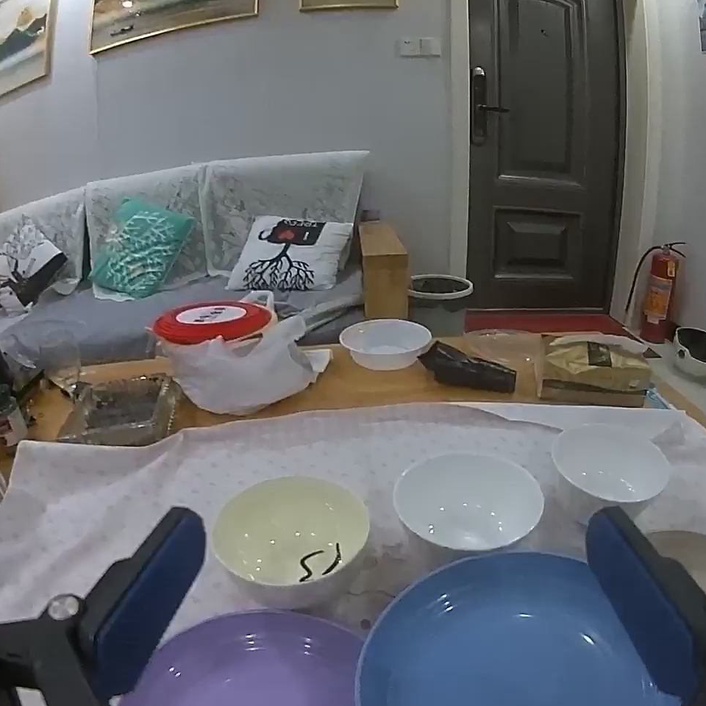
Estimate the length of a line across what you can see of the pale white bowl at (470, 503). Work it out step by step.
Physical size ≈ 12.2 cm
Edge pixels: (393, 503), (543, 503)
Apparent size = 543 − 393 = 150 px
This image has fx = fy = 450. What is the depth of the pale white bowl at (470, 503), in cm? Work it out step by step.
Distance from the camera = focal length × physical size / apparent size = 450 × 12.2 / 150 = 36.6 cm
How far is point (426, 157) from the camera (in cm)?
171.2
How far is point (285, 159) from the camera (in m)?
1.56
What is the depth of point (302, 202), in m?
1.61
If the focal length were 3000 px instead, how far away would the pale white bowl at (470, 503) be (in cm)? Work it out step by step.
Distance from the camera = focal length × physical size / apparent size = 3000 × 12.2 / 150 = 244.0 cm
